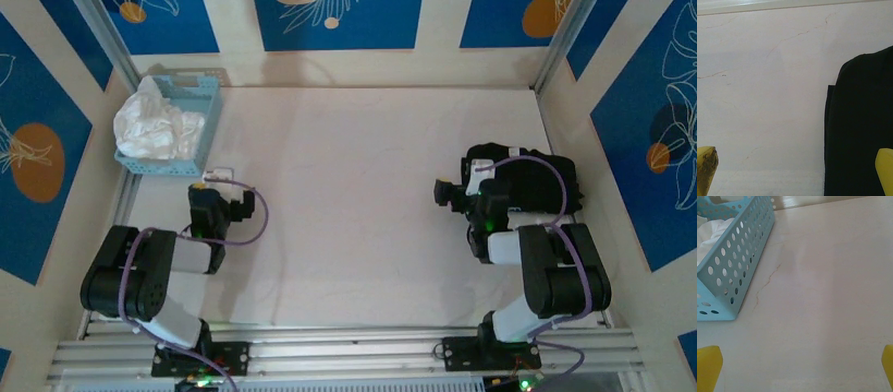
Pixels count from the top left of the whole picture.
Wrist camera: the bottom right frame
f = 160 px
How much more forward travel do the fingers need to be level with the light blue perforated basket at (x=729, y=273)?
3.9 in
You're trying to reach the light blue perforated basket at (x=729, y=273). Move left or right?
left
